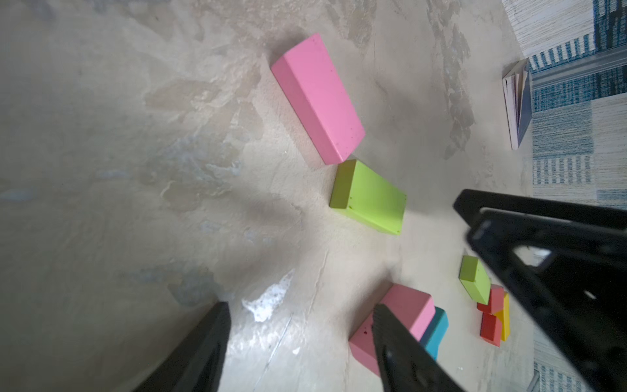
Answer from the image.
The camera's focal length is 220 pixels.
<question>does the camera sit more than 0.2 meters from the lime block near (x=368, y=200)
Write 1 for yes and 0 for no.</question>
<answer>0</answer>
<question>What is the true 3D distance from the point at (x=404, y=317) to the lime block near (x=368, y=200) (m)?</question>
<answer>My estimate is 0.075 meters.</answer>
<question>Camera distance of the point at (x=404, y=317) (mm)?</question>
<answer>It's roughly 139 millimeters from the lens.</answer>
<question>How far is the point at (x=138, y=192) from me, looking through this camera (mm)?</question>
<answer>Somewhere near 77 millimeters.</answer>
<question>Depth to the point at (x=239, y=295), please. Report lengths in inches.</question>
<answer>About 3.8 inches.</answer>
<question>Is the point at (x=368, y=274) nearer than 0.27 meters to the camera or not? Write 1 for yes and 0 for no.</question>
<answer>1</answer>
